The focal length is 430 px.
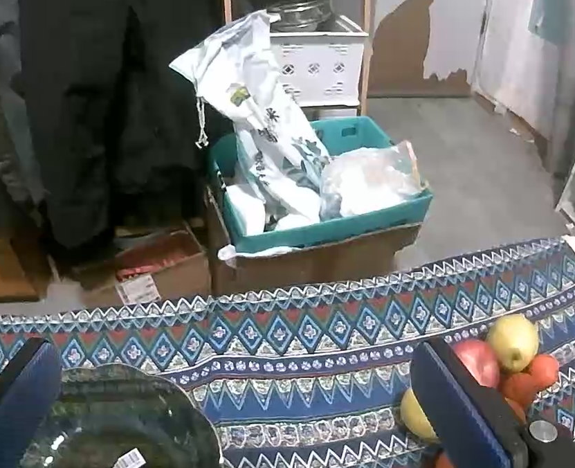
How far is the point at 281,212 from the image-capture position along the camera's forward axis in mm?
708

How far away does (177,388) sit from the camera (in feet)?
1.191

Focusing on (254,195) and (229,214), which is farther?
(254,195)

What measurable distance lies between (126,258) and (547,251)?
0.795 metres

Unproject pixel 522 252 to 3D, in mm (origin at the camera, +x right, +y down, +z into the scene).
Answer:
(356, 30, 569)

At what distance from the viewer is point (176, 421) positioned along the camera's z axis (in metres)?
0.361

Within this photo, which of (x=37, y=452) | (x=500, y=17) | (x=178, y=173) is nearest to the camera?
(x=37, y=452)

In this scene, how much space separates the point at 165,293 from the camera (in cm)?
81.6

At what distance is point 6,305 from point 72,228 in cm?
46.6

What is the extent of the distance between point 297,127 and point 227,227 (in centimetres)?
23.6

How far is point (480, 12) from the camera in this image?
1.599m

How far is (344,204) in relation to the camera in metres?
0.697

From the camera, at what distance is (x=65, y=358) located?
0.423 meters

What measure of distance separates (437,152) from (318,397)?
1.276m

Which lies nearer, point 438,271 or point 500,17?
point 438,271

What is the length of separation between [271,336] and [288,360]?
0.109 feet

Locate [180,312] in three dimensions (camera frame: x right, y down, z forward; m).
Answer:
(-0.123, 0.092, 0.479)

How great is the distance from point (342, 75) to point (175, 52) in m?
0.376

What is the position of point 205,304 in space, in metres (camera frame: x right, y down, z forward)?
(-0.094, 0.082, 0.483)

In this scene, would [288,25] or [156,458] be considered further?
[288,25]

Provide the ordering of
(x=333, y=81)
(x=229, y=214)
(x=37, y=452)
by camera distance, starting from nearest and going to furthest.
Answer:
1. (x=37, y=452)
2. (x=229, y=214)
3. (x=333, y=81)

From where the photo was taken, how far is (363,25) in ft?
2.559

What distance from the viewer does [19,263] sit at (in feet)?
2.585
